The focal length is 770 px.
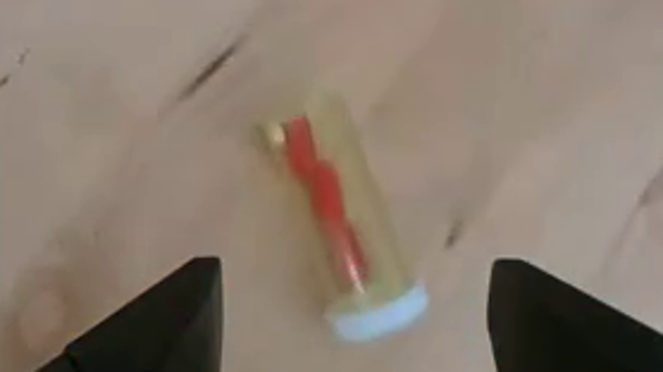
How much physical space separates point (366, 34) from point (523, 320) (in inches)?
5.57

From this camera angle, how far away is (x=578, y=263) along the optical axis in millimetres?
261

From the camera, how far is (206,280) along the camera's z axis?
0.317ft

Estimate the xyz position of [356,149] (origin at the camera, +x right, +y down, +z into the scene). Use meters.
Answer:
(0.007, -0.011, 0.223)

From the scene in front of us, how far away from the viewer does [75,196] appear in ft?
0.622

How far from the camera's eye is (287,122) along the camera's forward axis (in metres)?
0.213

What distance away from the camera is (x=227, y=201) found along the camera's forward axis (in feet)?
0.680

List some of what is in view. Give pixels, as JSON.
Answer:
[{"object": "small clear vial", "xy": [339, 220]}]

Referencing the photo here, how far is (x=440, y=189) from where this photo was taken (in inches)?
9.30

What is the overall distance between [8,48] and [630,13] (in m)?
0.199

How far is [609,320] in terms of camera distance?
0.288ft

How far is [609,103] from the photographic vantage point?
10.36 inches

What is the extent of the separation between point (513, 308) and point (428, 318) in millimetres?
140

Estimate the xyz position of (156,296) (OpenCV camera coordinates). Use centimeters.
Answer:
(-2.1, 1.3, 8.9)

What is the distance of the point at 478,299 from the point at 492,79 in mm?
68
